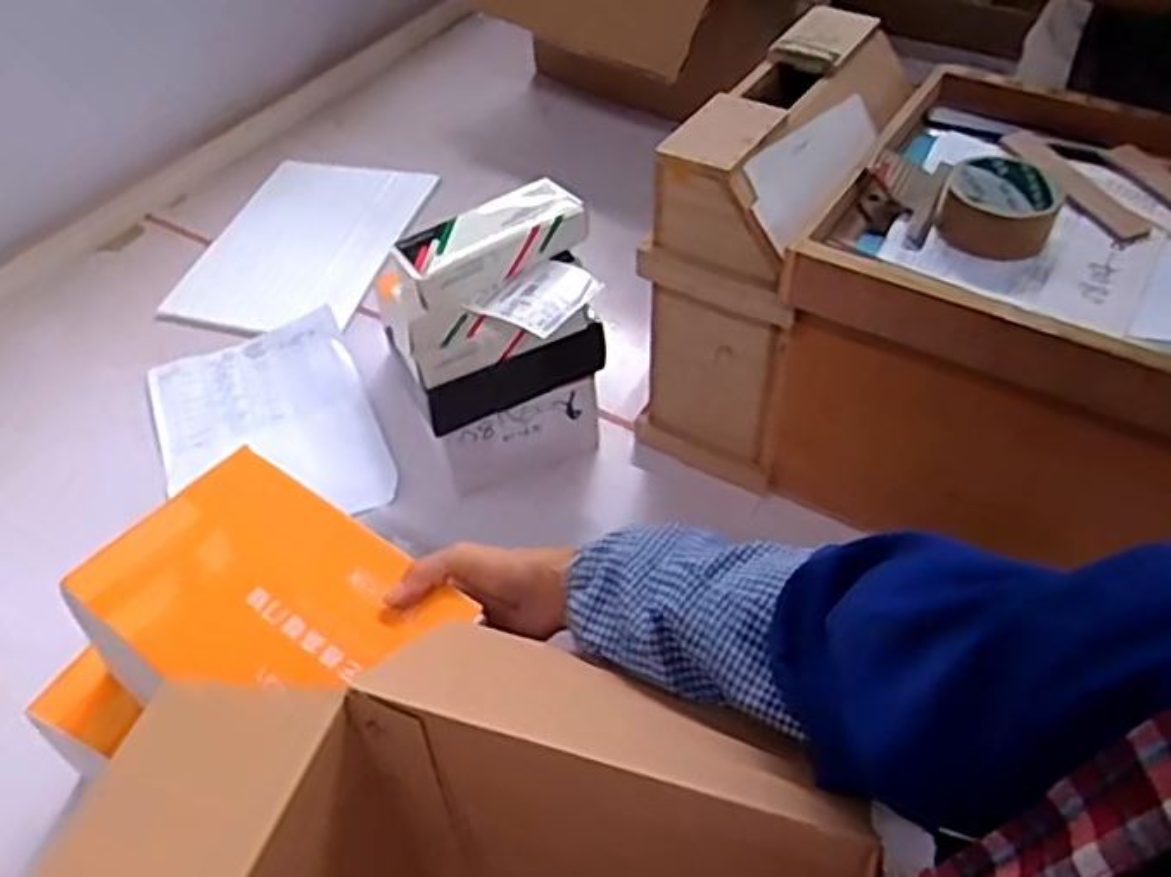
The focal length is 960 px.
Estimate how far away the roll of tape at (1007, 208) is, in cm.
72.4
